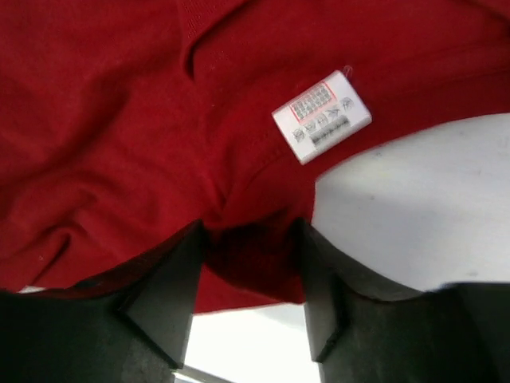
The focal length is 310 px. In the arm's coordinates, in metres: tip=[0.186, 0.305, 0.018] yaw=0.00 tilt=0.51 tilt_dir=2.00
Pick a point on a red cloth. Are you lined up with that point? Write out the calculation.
Red cloth: at (139, 132)
Spot straight below the gripper: (250, 228)
Error right in the image ≈ -0.057 m
Error up in the image ≈ 0.042 m
Image right, in the arm's axes = (cos(yaw), sin(yaw)) = (cos(0.00), sin(0.00)) = (1.000, 0.000)
Image up, in the arm's axes = (-sin(yaw), cos(yaw)) = (0.000, 1.000)
Move = error right · image right + error up · image up = -0.057 · (1.000, 0.000) + 0.042 · (0.000, 1.000) = (-0.057, 0.042) m
Goal = tip + move = (0.186, 0.305) + (-0.057, 0.042) = (0.129, 0.347) m
Length of the move = √((-0.057)² + 0.042²) = 0.071 m
Lined up (within 0.02 m)? 0.071 ≥ 0.02, so no
